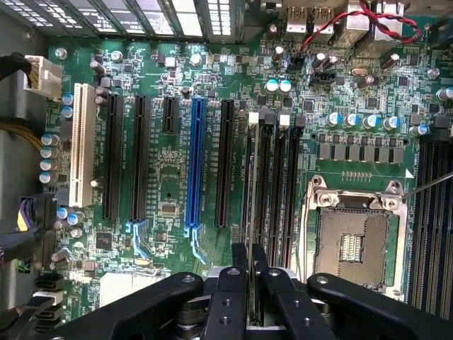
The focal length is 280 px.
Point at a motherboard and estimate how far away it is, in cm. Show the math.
Pixel: (194, 149)
Opposite edges: (42, 180), (417, 166)
Size in pixels = √((417 − 42)² + (180 − 166)²) = 375 px
Actual size ≈ 27.1 cm
Depth = focal length × actual size / size in pixels = 280 × 27.1 / 375 = 20.2 cm
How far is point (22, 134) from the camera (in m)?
0.189
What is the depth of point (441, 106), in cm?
19.9
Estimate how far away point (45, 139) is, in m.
0.197
